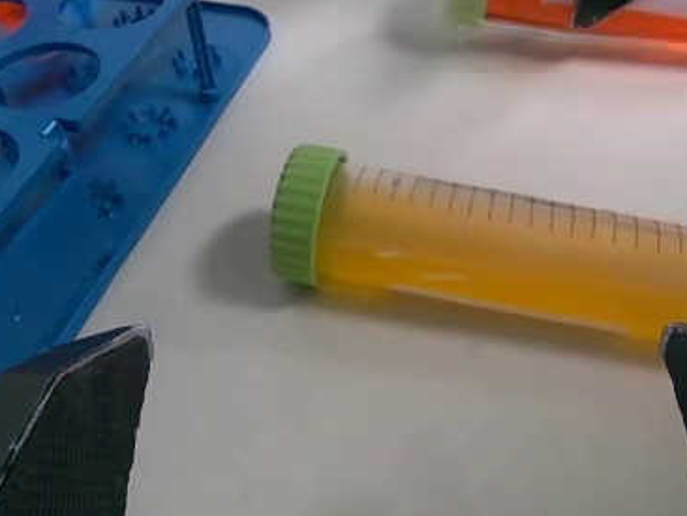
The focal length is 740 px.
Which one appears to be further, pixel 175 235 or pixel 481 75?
pixel 481 75

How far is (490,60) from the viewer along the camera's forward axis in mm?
251

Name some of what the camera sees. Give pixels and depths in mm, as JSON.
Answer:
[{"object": "yellow tube", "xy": [517, 252], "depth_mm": 168}]

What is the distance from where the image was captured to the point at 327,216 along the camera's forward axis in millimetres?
173

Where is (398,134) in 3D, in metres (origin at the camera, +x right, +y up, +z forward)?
(0.017, 0.037, 0.227)

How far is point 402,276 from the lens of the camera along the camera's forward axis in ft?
0.57

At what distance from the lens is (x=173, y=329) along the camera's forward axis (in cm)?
18.0

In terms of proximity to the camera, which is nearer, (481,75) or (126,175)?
(126,175)

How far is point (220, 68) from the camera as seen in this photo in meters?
0.25

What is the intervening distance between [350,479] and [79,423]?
87 millimetres

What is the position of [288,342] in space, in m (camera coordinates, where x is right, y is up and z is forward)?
(-0.013, -0.020, 0.177)

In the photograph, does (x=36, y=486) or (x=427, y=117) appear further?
(x=427, y=117)

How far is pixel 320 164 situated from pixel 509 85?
0.10 meters

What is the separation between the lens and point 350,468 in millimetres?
154

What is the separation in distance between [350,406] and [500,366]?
0.118ft

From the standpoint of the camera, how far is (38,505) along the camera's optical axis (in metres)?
0.07

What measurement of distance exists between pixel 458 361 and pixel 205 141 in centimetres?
10.7

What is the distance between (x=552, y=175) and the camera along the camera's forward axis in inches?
8.36
